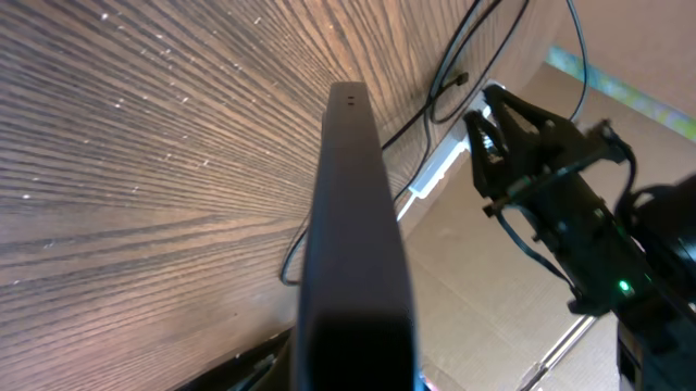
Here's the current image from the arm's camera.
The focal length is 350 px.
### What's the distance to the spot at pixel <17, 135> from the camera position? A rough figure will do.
10 centimeters

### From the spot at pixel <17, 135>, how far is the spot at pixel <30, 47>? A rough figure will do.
3 centimeters

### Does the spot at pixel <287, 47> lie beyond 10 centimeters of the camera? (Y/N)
Y

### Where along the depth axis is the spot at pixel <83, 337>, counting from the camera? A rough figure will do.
18 centimeters

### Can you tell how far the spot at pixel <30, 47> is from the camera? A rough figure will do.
9 centimeters

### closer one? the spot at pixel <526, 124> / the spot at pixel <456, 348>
The spot at pixel <526, 124>

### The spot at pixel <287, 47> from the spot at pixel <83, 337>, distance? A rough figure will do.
18 centimeters

